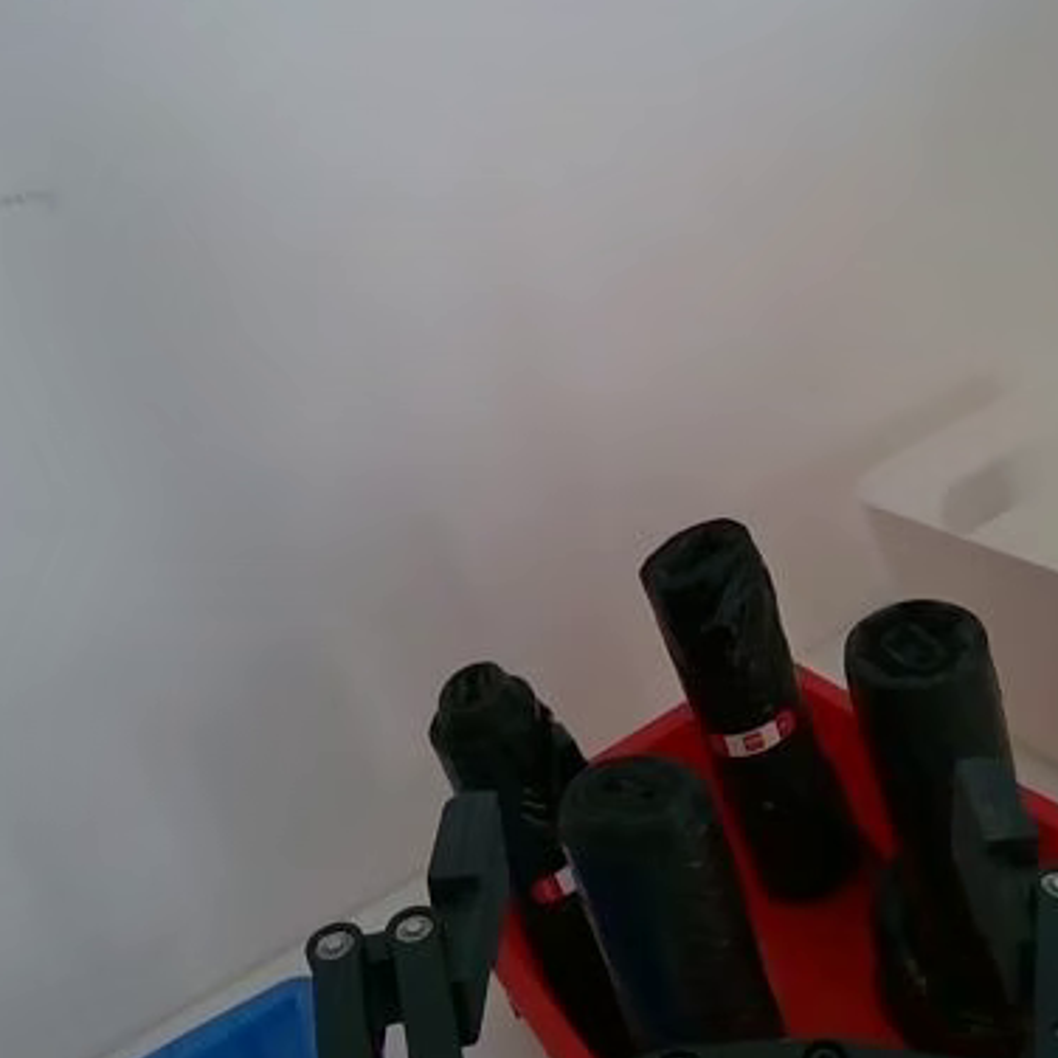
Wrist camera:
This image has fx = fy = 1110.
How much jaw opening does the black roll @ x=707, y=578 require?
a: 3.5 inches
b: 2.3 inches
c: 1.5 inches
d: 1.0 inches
c
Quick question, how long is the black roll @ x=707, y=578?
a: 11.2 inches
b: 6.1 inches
b
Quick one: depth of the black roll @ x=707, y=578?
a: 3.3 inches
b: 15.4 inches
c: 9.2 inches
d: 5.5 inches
b
